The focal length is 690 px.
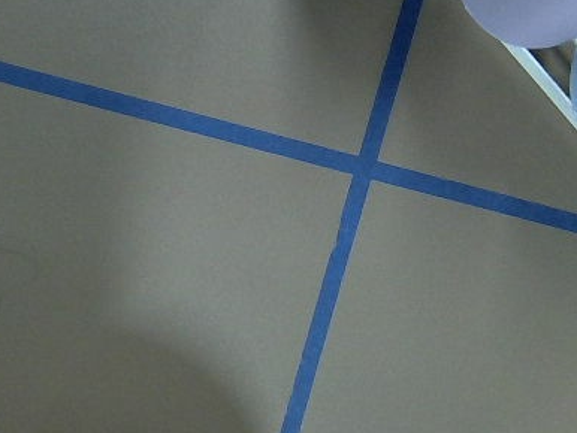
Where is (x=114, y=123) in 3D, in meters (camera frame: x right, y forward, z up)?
(-0.089, 0.348, 0.048)

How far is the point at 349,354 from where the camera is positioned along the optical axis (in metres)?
0.374

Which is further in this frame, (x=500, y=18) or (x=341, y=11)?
(x=341, y=11)

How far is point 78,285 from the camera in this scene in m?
0.354

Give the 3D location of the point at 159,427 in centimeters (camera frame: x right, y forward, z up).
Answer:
(-6.9, 36.6, -11.4)

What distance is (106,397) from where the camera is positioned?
36.1 centimetres

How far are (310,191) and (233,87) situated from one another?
67 millimetres

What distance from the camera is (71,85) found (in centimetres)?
34.3

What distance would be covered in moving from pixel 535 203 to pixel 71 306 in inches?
9.86

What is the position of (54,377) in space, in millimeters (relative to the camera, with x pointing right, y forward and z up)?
(-124, 357, -85)

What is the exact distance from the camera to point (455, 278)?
377mm

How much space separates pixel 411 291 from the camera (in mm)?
375

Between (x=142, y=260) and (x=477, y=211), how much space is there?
0.178 metres

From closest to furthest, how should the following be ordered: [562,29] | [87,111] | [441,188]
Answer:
[562,29]
[87,111]
[441,188]

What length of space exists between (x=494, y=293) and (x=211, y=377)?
157mm

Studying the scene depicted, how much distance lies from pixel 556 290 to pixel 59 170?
0.887 feet

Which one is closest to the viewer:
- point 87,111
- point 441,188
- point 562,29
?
point 562,29

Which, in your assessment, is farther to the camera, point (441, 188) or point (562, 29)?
point (441, 188)

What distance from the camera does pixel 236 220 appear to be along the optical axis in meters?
0.360

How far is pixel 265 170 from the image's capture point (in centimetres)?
36.0

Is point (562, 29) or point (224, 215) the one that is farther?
point (224, 215)

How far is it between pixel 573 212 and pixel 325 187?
13.2 cm

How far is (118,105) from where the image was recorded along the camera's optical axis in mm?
347
